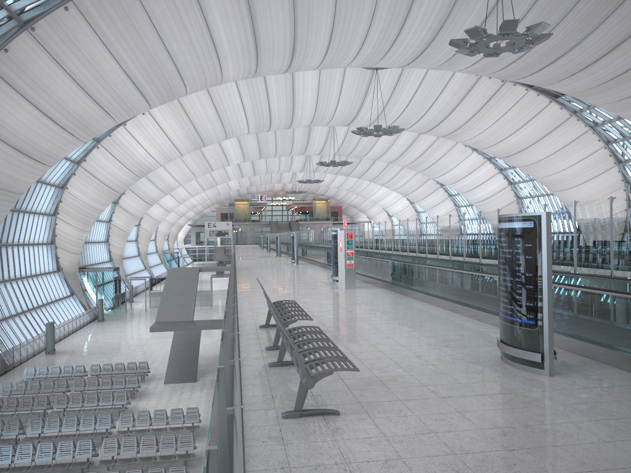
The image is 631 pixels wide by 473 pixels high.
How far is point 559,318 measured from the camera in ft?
25.9

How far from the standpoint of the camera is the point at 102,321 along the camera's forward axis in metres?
44.4

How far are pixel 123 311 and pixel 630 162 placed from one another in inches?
1812

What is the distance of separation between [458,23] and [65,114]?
788 inches

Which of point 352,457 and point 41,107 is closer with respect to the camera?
point 352,457

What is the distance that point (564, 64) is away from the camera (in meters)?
31.3

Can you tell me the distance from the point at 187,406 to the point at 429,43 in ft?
72.7

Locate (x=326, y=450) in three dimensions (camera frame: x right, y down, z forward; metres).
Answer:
(0.08, 1.65, 4.21)

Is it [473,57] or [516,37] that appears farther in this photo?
[473,57]

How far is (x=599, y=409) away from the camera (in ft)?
16.6

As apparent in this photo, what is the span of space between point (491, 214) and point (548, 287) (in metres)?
7.23

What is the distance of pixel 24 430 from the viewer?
1811cm

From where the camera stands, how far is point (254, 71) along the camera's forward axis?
3069 cm

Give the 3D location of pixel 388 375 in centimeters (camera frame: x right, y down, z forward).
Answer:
(85, 163, 640)

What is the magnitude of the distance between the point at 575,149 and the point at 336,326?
147 feet

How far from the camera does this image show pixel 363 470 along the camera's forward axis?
12.6ft

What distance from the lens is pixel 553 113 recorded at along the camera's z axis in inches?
1780

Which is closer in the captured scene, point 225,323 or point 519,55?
point 225,323

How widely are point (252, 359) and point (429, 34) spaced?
84.2 ft

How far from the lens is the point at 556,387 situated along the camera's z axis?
5781 mm

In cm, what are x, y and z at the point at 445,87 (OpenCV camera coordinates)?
(1045, -1193, 4381)

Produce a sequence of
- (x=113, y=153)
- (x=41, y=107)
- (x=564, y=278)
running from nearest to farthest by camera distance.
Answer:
(x=564, y=278) → (x=41, y=107) → (x=113, y=153)

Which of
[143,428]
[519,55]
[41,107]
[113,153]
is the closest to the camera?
[143,428]
